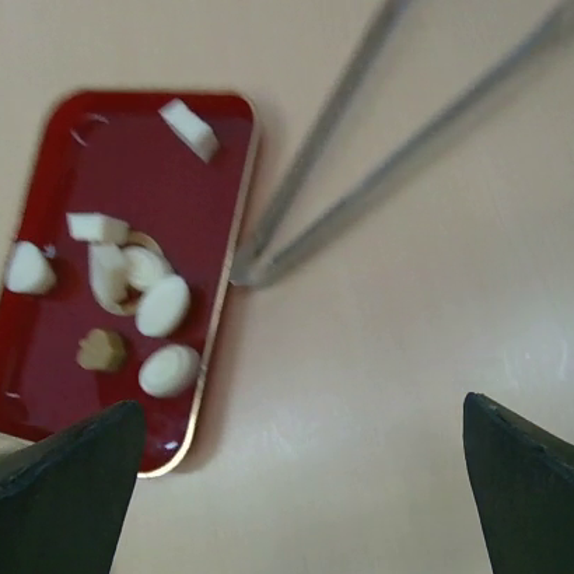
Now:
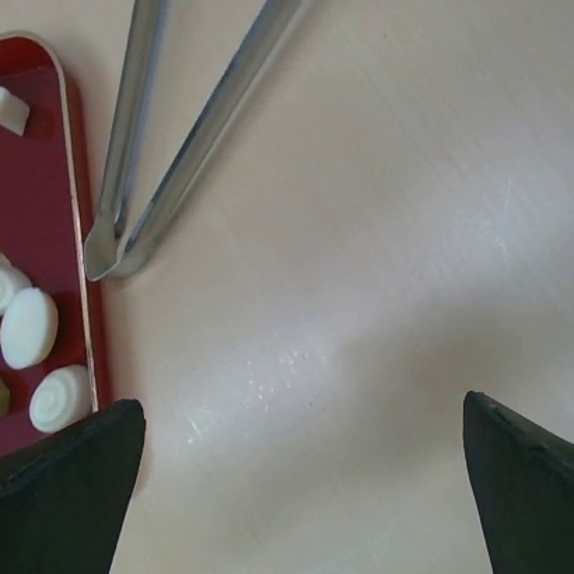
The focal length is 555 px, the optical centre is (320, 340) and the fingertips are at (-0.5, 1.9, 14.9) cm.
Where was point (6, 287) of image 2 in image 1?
[156, 270]
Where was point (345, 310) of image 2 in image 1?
[424, 368]
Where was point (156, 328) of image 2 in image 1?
[266, 335]
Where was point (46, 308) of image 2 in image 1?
[183, 296]
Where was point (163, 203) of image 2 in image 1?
[304, 242]
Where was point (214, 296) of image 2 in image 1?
[321, 324]
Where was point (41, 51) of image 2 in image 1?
[247, 108]
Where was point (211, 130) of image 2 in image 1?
[358, 200]
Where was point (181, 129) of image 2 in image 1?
[331, 194]
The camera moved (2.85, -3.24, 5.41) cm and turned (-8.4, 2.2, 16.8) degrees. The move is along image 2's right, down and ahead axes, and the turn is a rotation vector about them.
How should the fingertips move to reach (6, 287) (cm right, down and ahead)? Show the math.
Same point in image 1: (156, 270)
Lens distortion: small
Corrected for the turn = (156, 270) rotated by (8.4, -2.2, -16.8) degrees = (103, 241)
Shift in x = 103 - 6 = 97 px
Pixels from centre = 103 - 320 = -217 px
Depth = (focal length * move right - pixels from centre * move ahead) / shift = (555 * 2.85 - (-217) * 5.41) / 97 = (1581.75 - (-1173.97)) / 97 = 2755.72 / 97 = 28.4 cm
Right of the camera ≈ -16.3 cm
Down from the camera ≈ -2.7 cm
Offset = (right, down, depth) - fingertips = (-16.3, -2.7, 28.4) - (-0.5, 1.9, 14.9) = (-15.8, -4.6, 13.5) cm
Between the fingers? no
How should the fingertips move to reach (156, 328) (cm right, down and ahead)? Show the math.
Same point in image 1: (266, 335)
Lens distortion: small
Corrected for the turn = (266, 335) rotated by (8.4, -2.2, -16.8) degrees = (233, 273)
Shift in x = 233 - 156 = 77 px
Pixels from centre = 233 - 320 = -87 px
Depth = (focal length * move right - pixels from centre * move ahead) / shift = (555 * 2.85 - (-87) * 5.41) / 77 = (1581.75 - (-470.67)) / 77 = 2052.42 / 77 = 26.7 cm
Right of the camera = (x - centre x) * depth / focal length = (156 - 320) * 26.7 / 555 = -7.9 cm
Down from the camera = (y - centre y) * depth / focal length = (328 - 340) * 26.7 / 555 = -0.6 cm
Offset = (right, down, depth) - fingertips = (-7.9, -0.6, 26.7) - (-0.5, 1.9, 14.9) = (-7.4, -2.5, 11.8) cm
Between the fingers? no
